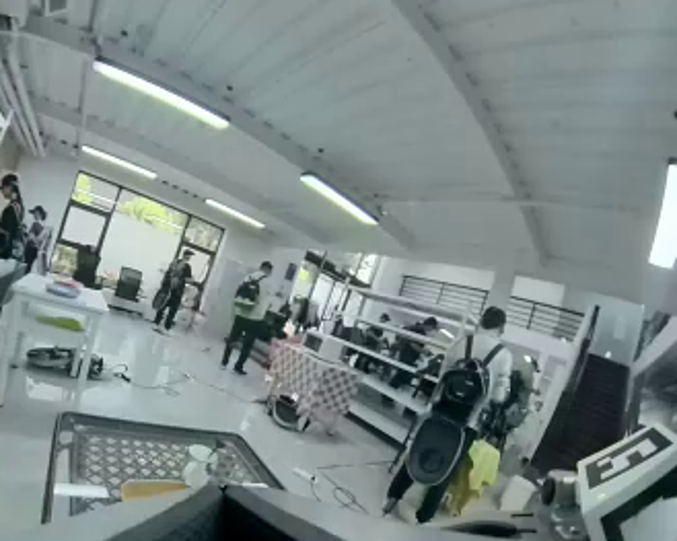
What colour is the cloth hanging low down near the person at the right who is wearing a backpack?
Bright yellow

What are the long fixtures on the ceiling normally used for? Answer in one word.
Lighting

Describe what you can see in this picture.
You see a tilted view of a bright indoor workspace with several people standing around, some wearing backpacks, along with tables, shelves, cables on a shiny floor and a staircase on the right.

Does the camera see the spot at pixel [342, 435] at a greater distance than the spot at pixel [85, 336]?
Yes

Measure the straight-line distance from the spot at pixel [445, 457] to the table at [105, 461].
~2.12 m

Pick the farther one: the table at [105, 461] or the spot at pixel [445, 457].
The spot at pixel [445, 457]

